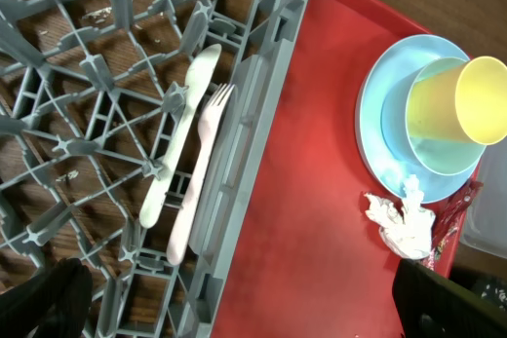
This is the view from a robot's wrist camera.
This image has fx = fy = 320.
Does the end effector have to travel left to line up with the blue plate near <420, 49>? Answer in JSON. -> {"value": false}
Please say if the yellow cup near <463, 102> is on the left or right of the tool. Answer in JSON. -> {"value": "right"}
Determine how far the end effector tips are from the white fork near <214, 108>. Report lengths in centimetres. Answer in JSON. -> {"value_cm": 18.2}
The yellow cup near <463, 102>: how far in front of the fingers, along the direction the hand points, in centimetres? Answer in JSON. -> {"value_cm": 19.9}
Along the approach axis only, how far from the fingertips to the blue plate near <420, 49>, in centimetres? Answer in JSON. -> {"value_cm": 29.4}
